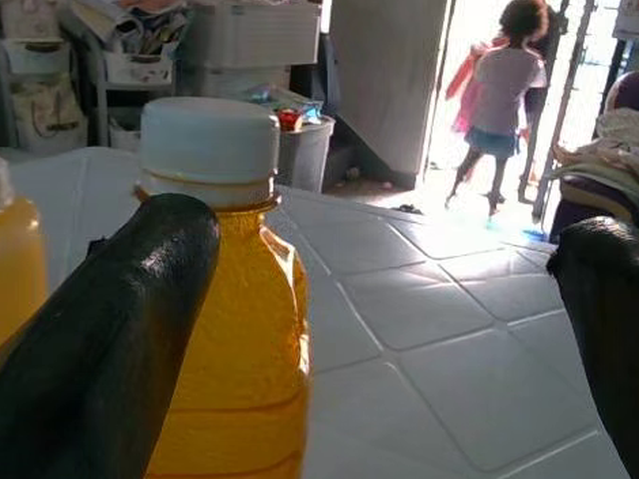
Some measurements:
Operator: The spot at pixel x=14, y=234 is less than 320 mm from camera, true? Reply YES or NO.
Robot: YES.
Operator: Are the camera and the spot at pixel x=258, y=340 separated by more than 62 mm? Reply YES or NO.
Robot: YES.
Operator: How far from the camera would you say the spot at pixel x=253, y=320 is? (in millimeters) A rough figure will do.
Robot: 123
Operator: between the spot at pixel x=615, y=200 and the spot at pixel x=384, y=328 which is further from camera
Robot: spot at pixel x=615, y=200
